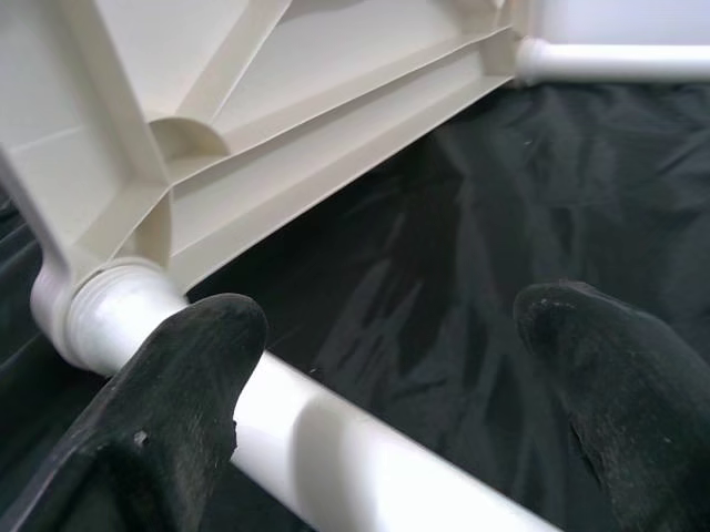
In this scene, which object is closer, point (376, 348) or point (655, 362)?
point (655, 362)

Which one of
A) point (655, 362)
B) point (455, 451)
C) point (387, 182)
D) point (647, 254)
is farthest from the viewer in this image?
point (387, 182)

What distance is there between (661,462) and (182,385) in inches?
2.67

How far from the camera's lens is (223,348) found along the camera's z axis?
0.261 feet

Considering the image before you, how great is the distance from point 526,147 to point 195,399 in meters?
0.370

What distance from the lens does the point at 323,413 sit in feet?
0.451

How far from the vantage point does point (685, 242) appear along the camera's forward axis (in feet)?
0.768

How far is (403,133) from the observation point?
35.0 cm

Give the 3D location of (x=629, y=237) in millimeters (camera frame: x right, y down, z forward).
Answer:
(151, -11, 245)

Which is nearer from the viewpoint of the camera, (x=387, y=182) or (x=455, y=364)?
(x=455, y=364)

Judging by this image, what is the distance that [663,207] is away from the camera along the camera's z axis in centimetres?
26.6

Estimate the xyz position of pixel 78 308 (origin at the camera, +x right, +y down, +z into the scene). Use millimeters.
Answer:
(-105, 19, 170)

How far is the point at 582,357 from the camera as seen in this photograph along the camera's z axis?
0.253 feet

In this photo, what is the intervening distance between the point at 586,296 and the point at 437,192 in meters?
0.247

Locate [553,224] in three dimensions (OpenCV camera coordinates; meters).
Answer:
(0.119, -0.020, 0.266)

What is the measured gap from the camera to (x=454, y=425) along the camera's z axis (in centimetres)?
16.1

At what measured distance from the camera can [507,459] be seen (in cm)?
14.8

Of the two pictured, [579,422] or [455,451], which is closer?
[579,422]

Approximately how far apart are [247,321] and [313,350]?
0.117 meters

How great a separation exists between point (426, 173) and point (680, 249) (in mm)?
177

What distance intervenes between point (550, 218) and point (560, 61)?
0.792ft

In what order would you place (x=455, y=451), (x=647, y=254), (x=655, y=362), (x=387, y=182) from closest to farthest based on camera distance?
(x=655, y=362)
(x=455, y=451)
(x=647, y=254)
(x=387, y=182)

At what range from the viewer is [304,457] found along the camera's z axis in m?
0.127
